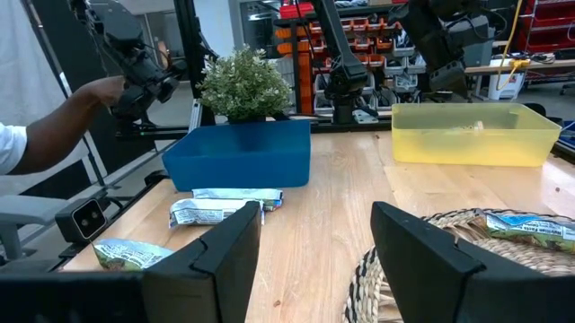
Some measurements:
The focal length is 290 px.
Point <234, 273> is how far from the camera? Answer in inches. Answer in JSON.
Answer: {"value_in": 3}
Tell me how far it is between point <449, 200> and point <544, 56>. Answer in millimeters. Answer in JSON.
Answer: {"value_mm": 2443}
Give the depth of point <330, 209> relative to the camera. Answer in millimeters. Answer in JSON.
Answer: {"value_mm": 417}
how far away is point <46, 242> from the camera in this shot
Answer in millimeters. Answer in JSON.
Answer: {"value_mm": 2004}
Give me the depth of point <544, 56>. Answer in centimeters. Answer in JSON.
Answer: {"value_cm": 206}
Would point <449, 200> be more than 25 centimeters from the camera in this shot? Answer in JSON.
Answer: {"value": true}
